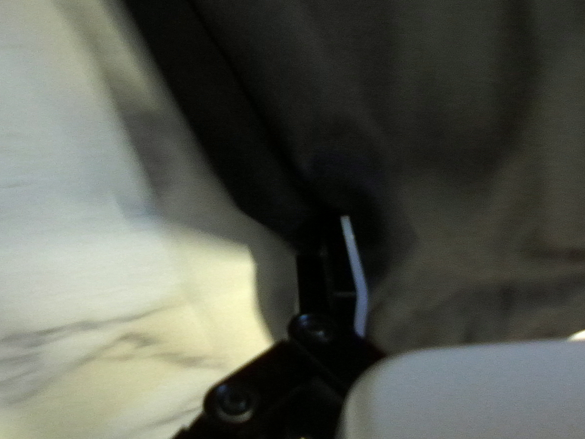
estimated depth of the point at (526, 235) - 189 mm
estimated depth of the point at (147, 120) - 132 mm
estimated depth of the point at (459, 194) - 171 mm
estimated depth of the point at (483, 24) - 144 mm
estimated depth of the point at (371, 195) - 158 mm
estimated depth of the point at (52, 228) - 140 mm
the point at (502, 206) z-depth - 179 mm
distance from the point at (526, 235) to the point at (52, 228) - 160 mm
